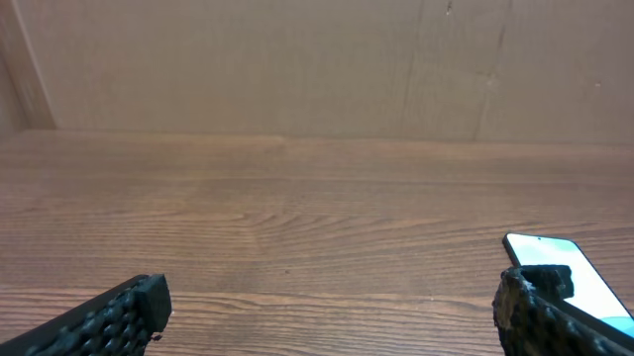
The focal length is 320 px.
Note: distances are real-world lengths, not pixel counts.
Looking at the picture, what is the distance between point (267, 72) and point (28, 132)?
48.6cm

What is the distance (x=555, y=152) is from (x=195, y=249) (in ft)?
2.053

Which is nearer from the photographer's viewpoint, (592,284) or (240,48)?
(592,284)

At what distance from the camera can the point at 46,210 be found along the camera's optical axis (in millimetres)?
405

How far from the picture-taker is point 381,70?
0.566 meters

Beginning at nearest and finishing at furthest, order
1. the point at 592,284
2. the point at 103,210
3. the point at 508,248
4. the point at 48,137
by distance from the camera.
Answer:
1. the point at 592,284
2. the point at 508,248
3. the point at 103,210
4. the point at 48,137

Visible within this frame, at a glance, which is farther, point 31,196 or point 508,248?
point 31,196

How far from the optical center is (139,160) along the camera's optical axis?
52.3cm

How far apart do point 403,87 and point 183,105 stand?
407 millimetres

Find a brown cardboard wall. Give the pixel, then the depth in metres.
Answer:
(298,69), 0.567 metres

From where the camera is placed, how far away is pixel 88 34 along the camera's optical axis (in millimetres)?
543

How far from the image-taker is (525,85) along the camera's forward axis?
57.4 cm

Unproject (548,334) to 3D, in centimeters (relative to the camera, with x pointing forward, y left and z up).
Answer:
(7.2, -5.2, -3.5)

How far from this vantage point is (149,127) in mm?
621

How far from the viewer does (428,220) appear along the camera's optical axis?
0.405 metres

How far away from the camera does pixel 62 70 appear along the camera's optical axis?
0.572 m

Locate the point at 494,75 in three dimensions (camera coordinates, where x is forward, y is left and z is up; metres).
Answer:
(0.568, -0.314, 0.184)

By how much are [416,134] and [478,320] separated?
403 mm
